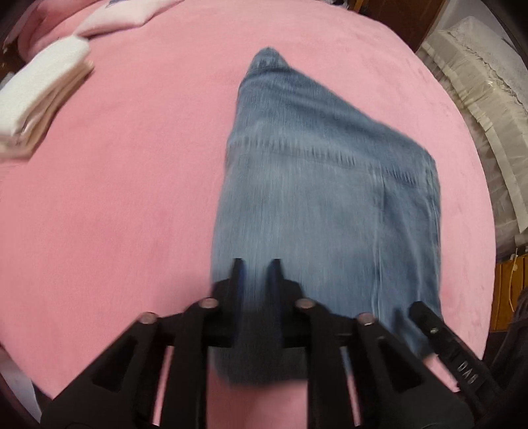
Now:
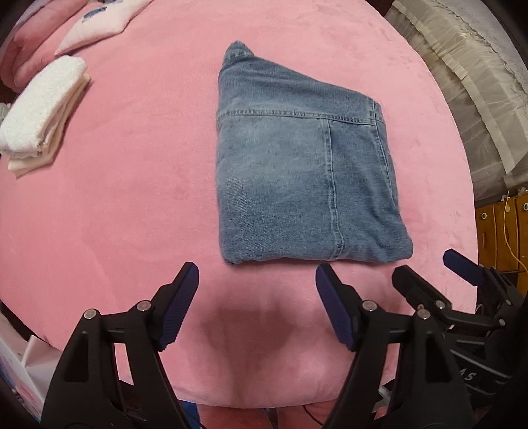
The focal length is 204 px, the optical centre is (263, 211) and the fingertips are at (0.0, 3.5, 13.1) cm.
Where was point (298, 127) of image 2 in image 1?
[344, 180]
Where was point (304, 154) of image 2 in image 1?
[349, 227]
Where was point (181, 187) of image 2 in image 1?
[160, 242]
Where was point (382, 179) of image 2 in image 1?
[432, 264]
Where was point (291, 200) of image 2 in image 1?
[328, 298]
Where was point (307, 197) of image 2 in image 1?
[347, 295]
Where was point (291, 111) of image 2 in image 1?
[337, 153]
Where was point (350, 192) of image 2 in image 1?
[397, 284]
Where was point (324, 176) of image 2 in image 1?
[371, 262]
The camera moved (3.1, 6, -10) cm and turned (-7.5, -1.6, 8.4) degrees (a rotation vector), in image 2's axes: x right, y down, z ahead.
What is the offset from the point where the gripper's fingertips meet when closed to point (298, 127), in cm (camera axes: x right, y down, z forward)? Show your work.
Same point in image 1: (344, 180)
Lens distortion: small
Without the rotation = (344, 180) rotated by (7.5, 1.6, -8.4) degrees = (346, 139)
Parallax in x = 346 - 298 = 48 px
Pixels from centre = 346 - 263 = 83 px
Depth = (focal length × move right - pixels from centre × move ahead) / parallax = (204 × 3.1 - 83 × (-10)) / 48 = (632.4 - (-830)) / 48 = 1462.4 / 48 = 30.5 cm
Right of the camera ≈ 5.7 cm
Down from the camera ≈ -13.4 cm
Offset = (right, down, depth) - fingertips = (5.7, -13.4, 30.5) - (0.0, 3.5, 13.1) = (5.7, -16.9, 17.4) cm
Is that point where the fingertips would close? no
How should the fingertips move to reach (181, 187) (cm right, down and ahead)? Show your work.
Same point in image 1: (160, 242)
Lens distortion: too large to triangulate
Depth by eye ≈ 27.7 cm
Right of the camera ≈ -11.9 cm
Down from the camera ≈ -3.4 cm
Offset = (right, down, depth) - fingertips = (-11.9, -3.4, 27.7) - (0.0, 3.5, 13.1) = (-11.9, -6.9, 14.6) cm
Is that point where the fingertips would close? no
